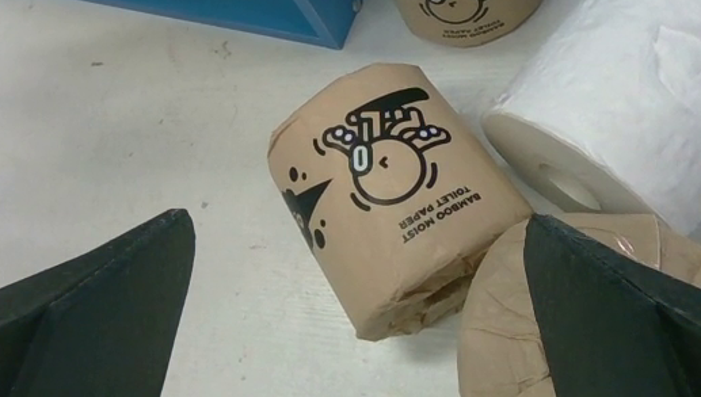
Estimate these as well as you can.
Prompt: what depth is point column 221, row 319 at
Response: In this image, the depth of point column 221, row 319 is roughly 0.393m.

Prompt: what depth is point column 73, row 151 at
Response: In this image, the depth of point column 73, row 151 is roughly 0.482m.

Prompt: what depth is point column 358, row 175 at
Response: In this image, the depth of point column 358, row 175 is roughly 0.278m.

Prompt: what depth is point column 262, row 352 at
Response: In this image, the depth of point column 262, row 352 is roughly 0.377m.

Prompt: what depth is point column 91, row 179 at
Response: In this image, the depth of point column 91, row 179 is roughly 0.466m.

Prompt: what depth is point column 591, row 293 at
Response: In this image, the depth of point column 591, row 293 is roughly 0.104m.

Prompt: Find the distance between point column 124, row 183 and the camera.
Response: Point column 124, row 183 is at a depth of 0.455m.

